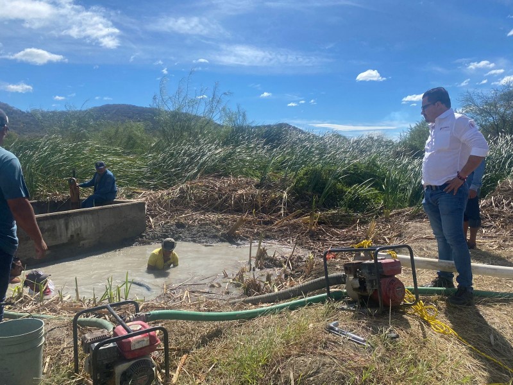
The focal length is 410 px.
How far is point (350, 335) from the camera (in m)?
3.105
